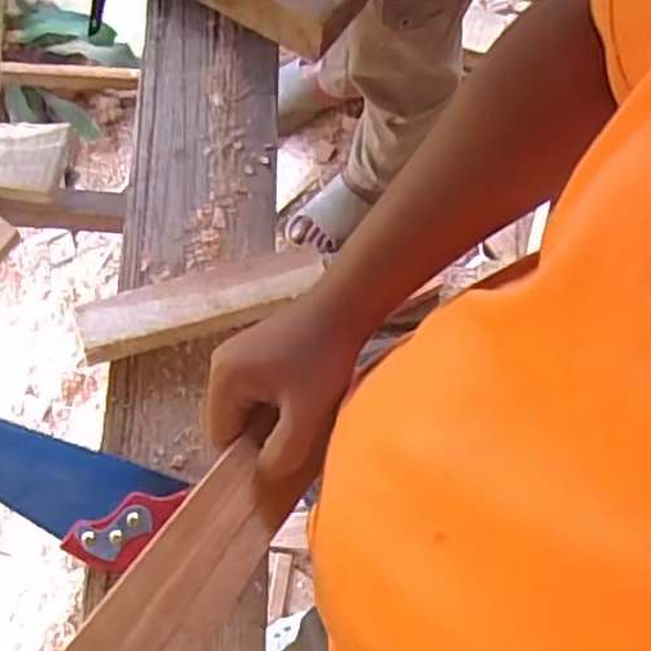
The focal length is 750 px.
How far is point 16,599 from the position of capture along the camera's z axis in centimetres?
126.1

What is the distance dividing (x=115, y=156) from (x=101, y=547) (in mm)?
1499

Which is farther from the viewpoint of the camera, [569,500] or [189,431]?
[189,431]

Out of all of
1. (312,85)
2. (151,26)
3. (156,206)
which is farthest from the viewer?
(312,85)

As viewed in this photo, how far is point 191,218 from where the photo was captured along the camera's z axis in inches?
30.41

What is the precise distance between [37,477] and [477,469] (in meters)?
0.47

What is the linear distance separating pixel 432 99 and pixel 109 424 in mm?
783

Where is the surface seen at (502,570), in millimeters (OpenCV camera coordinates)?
(58, 82, 251)

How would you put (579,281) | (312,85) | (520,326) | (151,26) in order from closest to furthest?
(579,281)
(520,326)
(151,26)
(312,85)

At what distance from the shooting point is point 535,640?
0.23 metres

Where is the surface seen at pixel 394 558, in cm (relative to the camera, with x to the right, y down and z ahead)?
(2.9, 10.0, 32.0)

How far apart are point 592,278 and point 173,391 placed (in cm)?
50.1

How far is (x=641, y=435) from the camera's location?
210 millimetres

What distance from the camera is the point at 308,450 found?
1.462 ft

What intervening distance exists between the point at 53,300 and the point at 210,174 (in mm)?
1109

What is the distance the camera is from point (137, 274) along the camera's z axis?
0.74 m

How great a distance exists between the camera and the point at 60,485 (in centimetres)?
63.3

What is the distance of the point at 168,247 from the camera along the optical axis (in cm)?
75.4

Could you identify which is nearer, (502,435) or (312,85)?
(502,435)

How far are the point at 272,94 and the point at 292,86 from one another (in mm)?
790

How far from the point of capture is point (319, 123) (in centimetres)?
167.7

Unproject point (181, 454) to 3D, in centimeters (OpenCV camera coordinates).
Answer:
(-13.0, 11.6, 66.2)

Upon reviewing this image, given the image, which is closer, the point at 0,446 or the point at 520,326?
the point at 520,326
